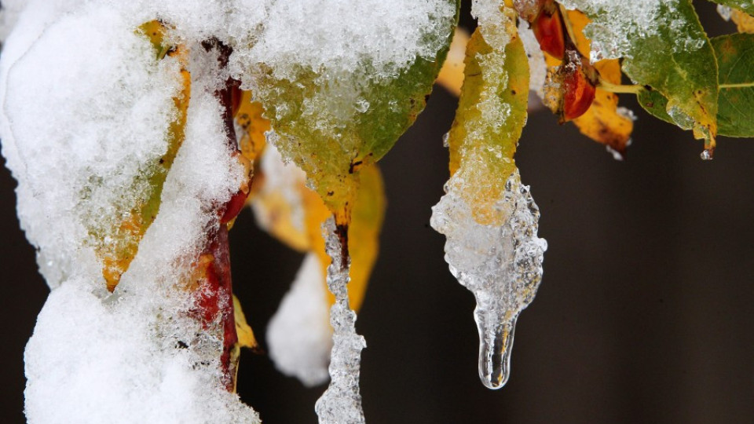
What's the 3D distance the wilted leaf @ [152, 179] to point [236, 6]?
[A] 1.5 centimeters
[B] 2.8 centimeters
B

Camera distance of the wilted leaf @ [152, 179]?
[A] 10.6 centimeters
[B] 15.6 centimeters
B

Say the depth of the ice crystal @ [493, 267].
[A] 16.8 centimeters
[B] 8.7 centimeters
A

